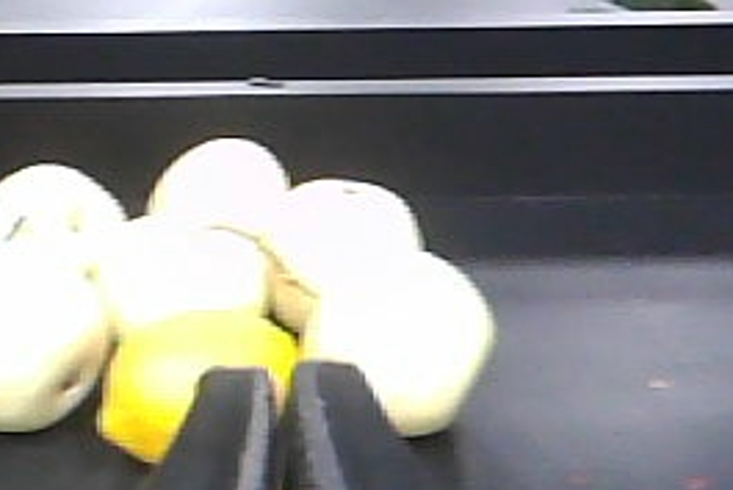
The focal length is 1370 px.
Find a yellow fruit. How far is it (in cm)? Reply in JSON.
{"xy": [161, 358], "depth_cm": 57.6}
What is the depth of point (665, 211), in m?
0.820
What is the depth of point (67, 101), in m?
0.821
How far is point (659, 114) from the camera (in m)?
0.823
